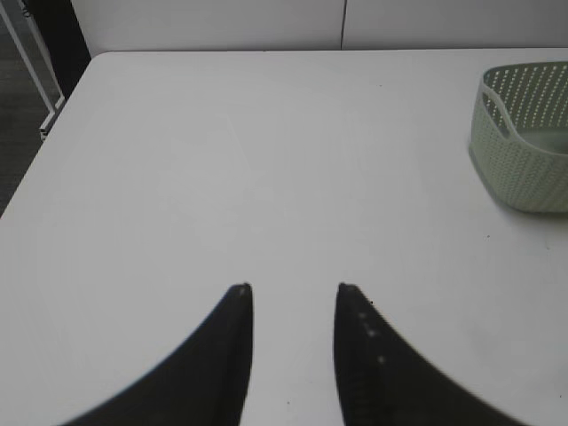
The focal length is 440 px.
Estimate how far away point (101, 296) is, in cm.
38.7
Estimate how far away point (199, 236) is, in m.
0.429
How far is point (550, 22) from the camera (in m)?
0.642
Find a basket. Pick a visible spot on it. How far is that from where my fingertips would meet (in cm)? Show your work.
Where the fingertips would meet: at (293, 327), depth ≈ 12.0 cm
Basket: at (524, 169), depth ≈ 39.5 cm
Ahead = object depth − fingertip depth = 39.5 − 12.0 = 27.5 cm
Right of the fingertips ≈ 21.2 cm
Down from the fingertips ≈ -6.1 cm
Distance = √(ahead² + right² + down²) = √(27.5² + 21.2² + (-6.1)²) = 35.3 cm
